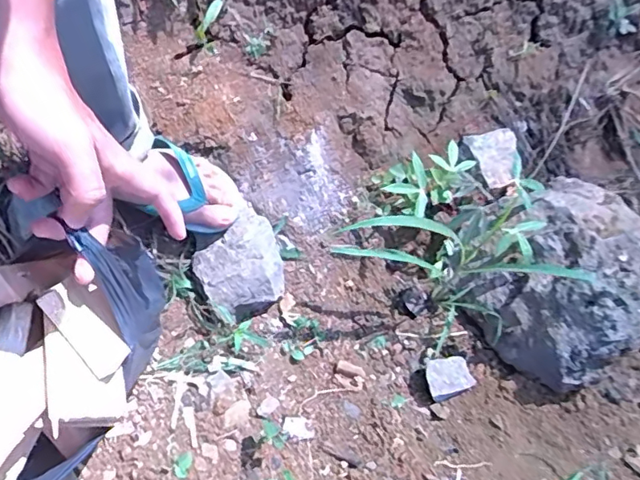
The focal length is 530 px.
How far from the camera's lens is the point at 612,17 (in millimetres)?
889

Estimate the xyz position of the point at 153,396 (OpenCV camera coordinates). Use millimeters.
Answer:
(-195, 183, 607)

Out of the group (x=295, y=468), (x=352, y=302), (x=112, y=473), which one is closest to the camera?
(x=112, y=473)

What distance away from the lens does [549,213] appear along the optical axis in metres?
0.721

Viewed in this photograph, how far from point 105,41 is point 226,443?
441mm

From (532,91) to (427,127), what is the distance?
181mm

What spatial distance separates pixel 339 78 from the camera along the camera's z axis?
0.835m

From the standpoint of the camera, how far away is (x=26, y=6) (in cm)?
28.3

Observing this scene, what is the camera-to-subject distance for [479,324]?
2.421ft

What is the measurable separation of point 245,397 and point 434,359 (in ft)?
0.841

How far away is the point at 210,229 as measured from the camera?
27.15 inches

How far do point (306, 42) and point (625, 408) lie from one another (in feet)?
2.235

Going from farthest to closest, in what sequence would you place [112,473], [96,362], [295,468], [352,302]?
[352,302] > [295,468] > [112,473] > [96,362]

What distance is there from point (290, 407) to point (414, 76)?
0.547 m

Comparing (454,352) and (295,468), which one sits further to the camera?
(454,352)

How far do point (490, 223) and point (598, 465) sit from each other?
325 millimetres

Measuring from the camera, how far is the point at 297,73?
818 millimetres

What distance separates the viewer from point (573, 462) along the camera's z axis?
2.185 ft

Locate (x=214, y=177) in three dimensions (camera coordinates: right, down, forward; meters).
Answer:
(-0.141, -0.083, 0.696)

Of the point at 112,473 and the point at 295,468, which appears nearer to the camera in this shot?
the point at 112,473

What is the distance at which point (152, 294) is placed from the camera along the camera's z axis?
46.7 cm

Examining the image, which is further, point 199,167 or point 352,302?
point 352,302

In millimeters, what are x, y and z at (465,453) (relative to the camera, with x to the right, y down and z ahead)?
(177, 262, 662)
